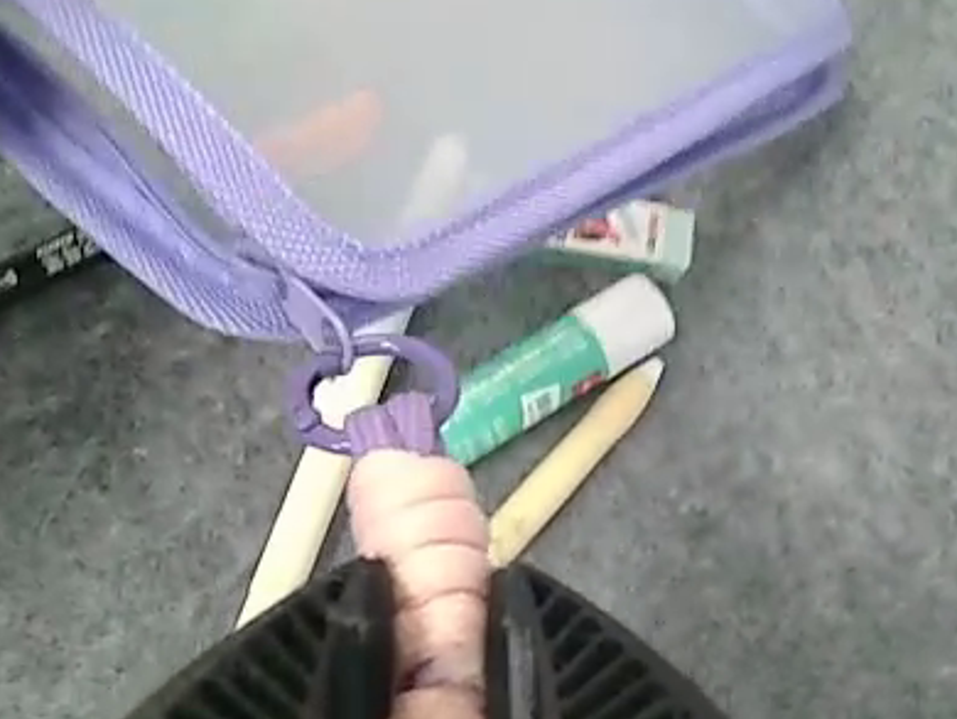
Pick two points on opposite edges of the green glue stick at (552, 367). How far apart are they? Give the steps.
Physical size ≈ 1.9 cm
Edge pixels: (533, 335), (573, 402)
Apparent size = √((573 − 533)² + (402 − 335)²) = 78 px
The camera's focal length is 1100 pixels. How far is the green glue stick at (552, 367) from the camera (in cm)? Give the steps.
Distance from the camera = focal length × physical size / apparent size = 1100 × 1.9 / 78 = 26.8 cm
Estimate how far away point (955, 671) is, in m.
0.289
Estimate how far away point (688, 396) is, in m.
0.293
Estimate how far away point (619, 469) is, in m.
0.286
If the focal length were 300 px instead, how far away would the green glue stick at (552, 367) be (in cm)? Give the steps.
Distance from the camera = focal length × physical size / apparent size = 300 × 1.9 / 78 = 7.3 cm
